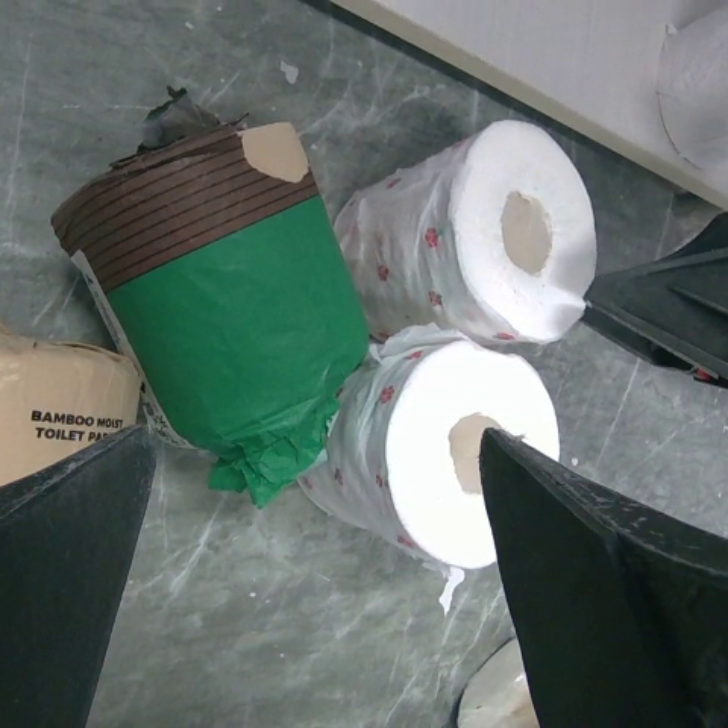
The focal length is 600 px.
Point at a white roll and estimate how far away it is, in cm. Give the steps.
Position in the image: (472, 241)
Opposite edges: (440, 154), (506, 338)
Apparent size = √((506 − 440)² + (338 − 154)²) = 195 px
Actual size ≈ 9.8 cm
Distance from the camera = focal length × actual size / apparent size = 600 × 9.8 / 195 = 30.2 cm
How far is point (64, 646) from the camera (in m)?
0.095
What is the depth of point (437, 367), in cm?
27.2
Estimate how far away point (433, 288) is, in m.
0.302
